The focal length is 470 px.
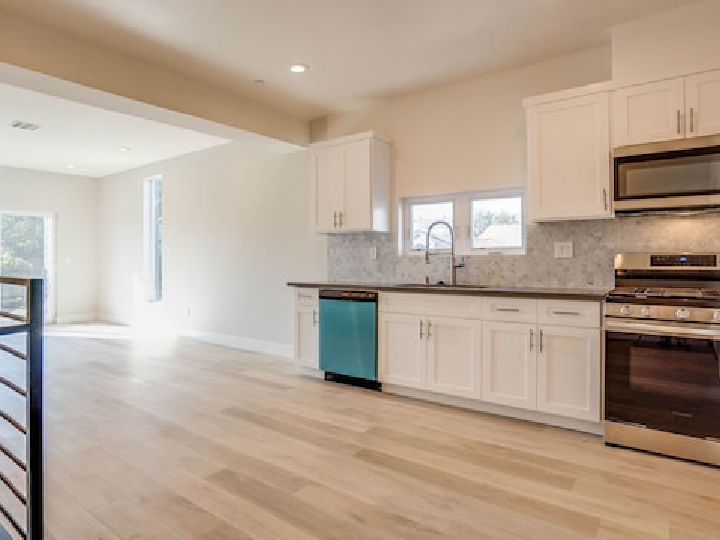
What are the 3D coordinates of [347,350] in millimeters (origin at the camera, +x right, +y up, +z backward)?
(-128, -730, -4309)

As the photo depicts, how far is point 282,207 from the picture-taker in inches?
221

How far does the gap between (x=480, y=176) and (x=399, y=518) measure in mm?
2940

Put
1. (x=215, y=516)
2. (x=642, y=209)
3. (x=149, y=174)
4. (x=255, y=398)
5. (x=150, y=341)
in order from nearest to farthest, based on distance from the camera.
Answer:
(x=215, y=516)
(x=642, y=209)
(x=255, y=398)
(x=150, y=341)
(x=149, y=174)

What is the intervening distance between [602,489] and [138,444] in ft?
8.54

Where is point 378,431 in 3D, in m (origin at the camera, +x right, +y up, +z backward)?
(0.12, -1.08, -3.19)

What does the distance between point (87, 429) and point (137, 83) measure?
2639 mm

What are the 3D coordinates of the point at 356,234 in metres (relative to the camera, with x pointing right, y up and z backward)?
(-0.05, 0.37, -4.96)

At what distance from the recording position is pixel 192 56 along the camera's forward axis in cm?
358

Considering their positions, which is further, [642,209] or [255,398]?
[255,398]

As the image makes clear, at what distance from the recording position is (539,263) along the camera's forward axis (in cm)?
394

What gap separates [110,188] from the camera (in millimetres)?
8286

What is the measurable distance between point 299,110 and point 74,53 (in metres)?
2.23

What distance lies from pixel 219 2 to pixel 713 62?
3.03 meters

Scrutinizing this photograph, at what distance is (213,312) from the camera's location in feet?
21.0

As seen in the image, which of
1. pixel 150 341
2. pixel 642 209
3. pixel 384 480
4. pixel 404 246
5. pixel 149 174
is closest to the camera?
pixel 384 480

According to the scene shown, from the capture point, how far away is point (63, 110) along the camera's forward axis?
4717 millimetres

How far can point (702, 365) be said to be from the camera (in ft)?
9.23

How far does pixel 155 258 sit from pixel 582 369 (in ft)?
21.8

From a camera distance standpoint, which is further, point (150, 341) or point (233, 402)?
point (150, 341)

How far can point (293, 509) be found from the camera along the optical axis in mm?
2177

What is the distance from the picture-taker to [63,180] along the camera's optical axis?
806 centimetres
